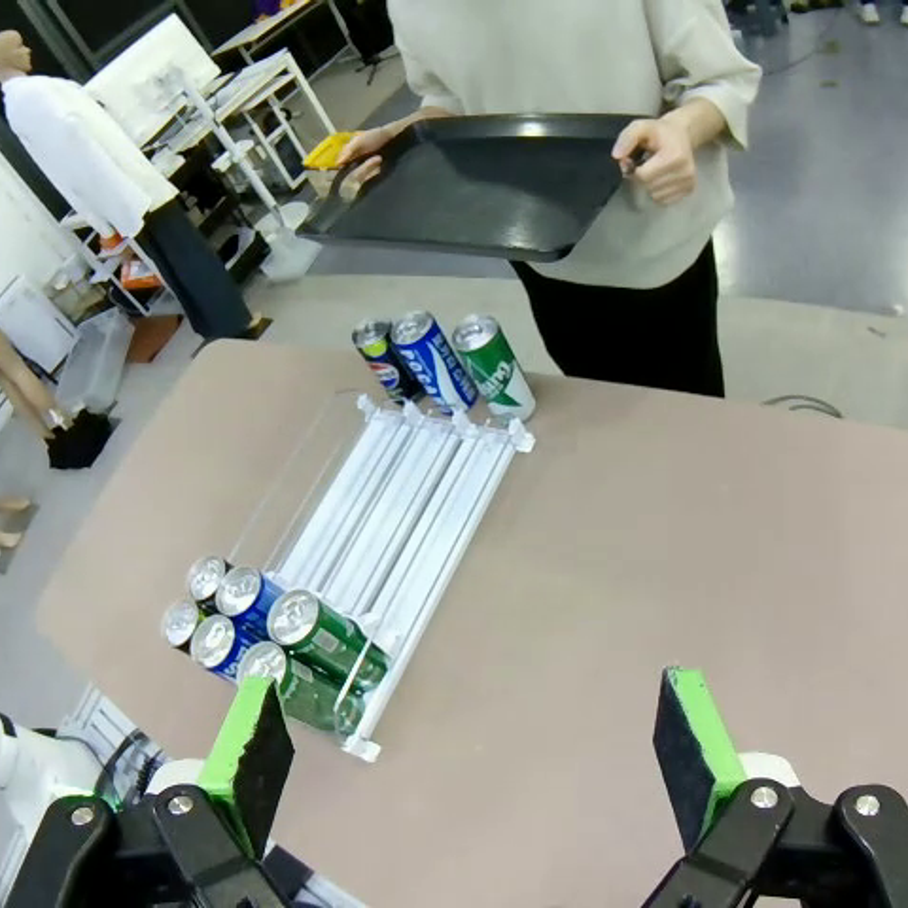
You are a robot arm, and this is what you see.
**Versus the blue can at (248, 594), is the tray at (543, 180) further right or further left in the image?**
Right.

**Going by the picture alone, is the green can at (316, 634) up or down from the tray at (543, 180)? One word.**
Down.

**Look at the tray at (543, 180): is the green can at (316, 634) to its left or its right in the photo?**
Left.

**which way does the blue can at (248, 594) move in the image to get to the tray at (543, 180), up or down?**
Up.

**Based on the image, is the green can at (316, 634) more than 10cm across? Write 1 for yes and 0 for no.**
0

